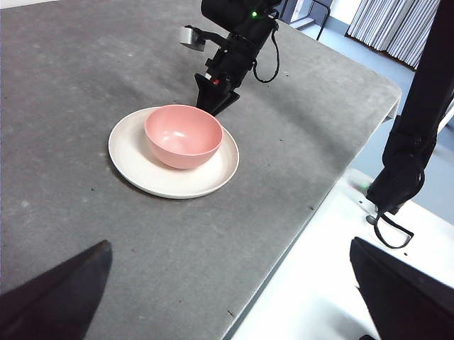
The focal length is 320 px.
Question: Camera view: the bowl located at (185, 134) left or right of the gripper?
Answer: Left.

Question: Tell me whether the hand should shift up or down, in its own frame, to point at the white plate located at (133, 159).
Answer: Down.

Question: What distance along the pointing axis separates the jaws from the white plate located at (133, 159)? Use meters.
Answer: Approximately 0.367 meters.

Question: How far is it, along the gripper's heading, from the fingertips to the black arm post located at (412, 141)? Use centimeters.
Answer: Approximately 35.1 centimeters.

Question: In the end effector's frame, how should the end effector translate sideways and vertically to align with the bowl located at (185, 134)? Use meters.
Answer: 0.081 meters to the left / 0.064 meters down.

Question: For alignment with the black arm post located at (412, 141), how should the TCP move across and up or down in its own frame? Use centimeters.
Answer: 26.0 centimeters to the right / 5.4 centimeters down.

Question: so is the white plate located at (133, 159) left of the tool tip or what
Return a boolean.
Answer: True

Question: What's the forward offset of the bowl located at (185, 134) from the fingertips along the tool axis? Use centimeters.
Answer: Approximately 43.0 centimeters.

